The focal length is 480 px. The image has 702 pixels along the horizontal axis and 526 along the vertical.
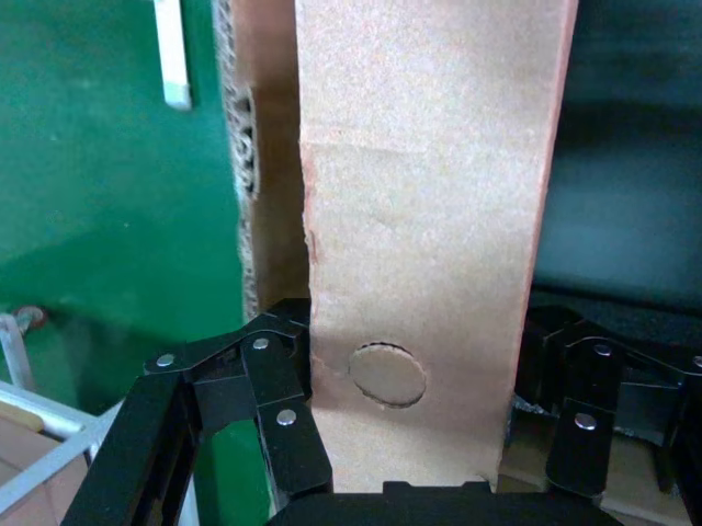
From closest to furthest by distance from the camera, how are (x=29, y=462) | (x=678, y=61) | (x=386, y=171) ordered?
(x=386, y=171) → (x=678, y=61) → (x=29, y=462)

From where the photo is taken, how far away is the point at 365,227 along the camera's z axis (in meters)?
0.117

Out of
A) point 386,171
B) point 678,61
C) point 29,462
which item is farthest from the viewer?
point 29,462

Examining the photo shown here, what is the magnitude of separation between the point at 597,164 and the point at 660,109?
4.7cm

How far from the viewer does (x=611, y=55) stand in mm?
281

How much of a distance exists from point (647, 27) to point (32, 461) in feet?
4.566

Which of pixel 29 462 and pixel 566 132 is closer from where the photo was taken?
pixel 566 132

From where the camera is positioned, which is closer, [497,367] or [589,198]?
[497,367]

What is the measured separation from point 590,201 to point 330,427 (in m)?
0.261

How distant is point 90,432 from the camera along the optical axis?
118.6 cm

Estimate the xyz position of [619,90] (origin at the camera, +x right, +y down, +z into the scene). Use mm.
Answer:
(165, -106, 286)

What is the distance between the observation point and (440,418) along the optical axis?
0.126m

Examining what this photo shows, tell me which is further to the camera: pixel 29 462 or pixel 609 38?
pixel 29 462

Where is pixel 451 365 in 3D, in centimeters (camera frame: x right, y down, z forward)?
(2.6, 2.6, 12.1)

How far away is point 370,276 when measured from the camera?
0.120m

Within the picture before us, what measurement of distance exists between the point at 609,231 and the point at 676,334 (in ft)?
0.257

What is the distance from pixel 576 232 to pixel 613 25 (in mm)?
130

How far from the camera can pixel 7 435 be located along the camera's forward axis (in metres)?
1.205

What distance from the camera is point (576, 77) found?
11.70 inches

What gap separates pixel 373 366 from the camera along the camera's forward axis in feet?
0.419

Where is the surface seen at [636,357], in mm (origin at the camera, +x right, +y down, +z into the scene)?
(71, 24, 115)

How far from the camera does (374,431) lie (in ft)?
0.438
